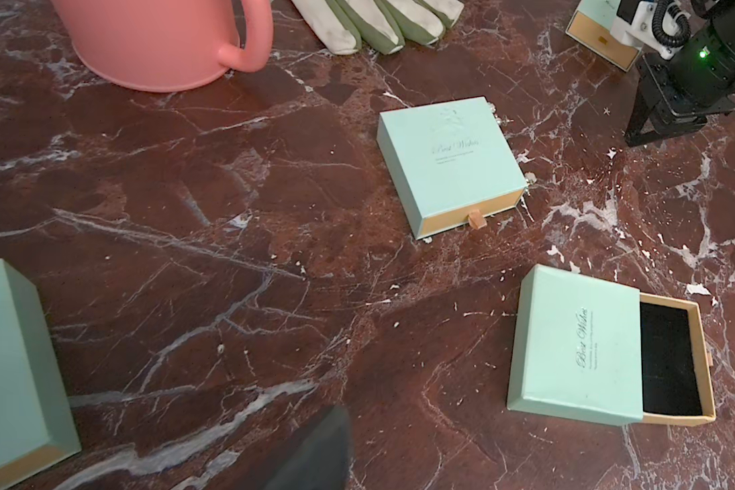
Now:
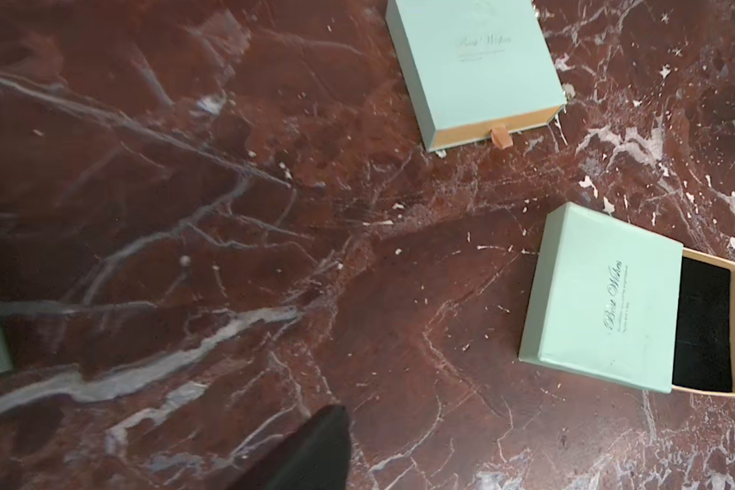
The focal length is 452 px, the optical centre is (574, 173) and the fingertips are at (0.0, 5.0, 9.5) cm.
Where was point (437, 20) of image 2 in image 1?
[417, 134]
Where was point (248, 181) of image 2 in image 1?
[270, 279]
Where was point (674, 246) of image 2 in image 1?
[632, 291]
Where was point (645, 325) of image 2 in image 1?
[614, 361]
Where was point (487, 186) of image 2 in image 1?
[468, 262]
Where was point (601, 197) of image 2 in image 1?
[567, 261]
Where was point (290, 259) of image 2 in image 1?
[306, 339]
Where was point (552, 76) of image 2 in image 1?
[515, 167]
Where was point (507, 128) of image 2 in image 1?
[481, 213]
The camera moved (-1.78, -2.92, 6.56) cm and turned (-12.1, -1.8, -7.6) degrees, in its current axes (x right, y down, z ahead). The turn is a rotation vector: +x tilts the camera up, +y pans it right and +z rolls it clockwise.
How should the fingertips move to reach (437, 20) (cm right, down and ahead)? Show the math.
Same point in image 1: (417, 134)
Lens distortion: small
Without the rotation = (417, 134) rotated by (12.1, 1.8, 7.6) degrees = (439, 15)
Disparity in y = 15 - 20 = -5 px, too small to triangulate
Depth ≈ 28.4 cm
Right of the camera ≈ -8.6 cm
Down from the camera ≈ -9.0 cm
From the fingertips = (right, down, depth) - fingertips = (-8.6, -9.0, 28.4) - (0.0, 5.0, 9.5) = (-8.6, -14.0, 18.9) cm
If I closed now, would that point be between the fingertips? no
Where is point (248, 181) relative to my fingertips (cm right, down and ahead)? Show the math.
Same point in image 1: (270, 279)
Lens distortion: small
Without the rotation = (270, 279) rotated by (12.1, 1.8, 7.6) degrees = (290, 142)
Disparity in x = 290 - 248 = 42 px
Pixels from centre = 290 - 574 = -284 px
Depth = (focal length · move right - pixels from centre · move ahead) / disparity = (452 · (-1.78) - (-284) · 6.56) / 42 = (-804.56 - (-1863.04)) / 42 = 1058.48 / 42 = 25.2 cm
Right of the camera = (x - centre x) · depth / focal length = (248 - 574) · 25.2 / 452 = -18.2 cm
Down from the camera = (y - centre y) · depth / focal length = (181 - 173) · 25.2 / 452 = 0.4 cm
From the fingertips = (right, down, depth) - fingertips = (-18.2, 0.4, 25.2) - (0.0, 5.0, 9.5) = (-18.2, -4.6, 15.7) cm
If I closed now, would that point be between the fingertips? no
